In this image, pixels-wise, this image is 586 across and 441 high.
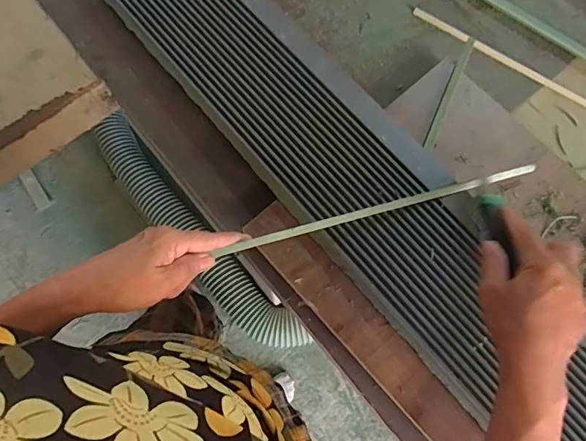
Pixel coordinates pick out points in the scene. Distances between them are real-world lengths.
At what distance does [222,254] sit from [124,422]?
0.604ft

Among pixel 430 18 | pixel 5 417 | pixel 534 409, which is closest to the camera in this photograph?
pixel 5 417

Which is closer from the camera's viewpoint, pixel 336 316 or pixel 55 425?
pixel 55 425

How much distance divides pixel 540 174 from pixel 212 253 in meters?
0.36

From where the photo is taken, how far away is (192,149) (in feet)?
1.75

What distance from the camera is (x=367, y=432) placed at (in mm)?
1201

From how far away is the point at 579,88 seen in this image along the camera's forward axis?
0.54 meters

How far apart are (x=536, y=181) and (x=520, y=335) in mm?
222

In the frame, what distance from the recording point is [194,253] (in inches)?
15.76

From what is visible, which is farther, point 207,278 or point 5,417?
point 207,278

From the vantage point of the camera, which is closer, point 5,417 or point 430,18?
point 5,417

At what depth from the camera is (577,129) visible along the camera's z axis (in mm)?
532

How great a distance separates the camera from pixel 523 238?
0.39 metres

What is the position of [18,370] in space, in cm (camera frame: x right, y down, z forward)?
(-15.1, 8.3, 25.3)

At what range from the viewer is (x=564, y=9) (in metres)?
0.58

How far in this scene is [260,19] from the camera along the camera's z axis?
529 mm

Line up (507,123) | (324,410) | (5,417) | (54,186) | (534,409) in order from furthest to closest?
(54,186) → (324,410) → (507,123) → (534,409) → (5,417)

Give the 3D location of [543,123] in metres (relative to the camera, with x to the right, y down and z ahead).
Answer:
(0.289, -0.111, 0.535)

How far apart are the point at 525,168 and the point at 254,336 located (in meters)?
0.88

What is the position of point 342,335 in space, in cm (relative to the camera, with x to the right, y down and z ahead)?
(4.9, 11.5, 46.1)

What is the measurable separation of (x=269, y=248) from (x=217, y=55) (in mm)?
238

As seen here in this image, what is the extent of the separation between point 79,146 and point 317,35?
100.5cm

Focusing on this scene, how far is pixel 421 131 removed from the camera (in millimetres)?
514
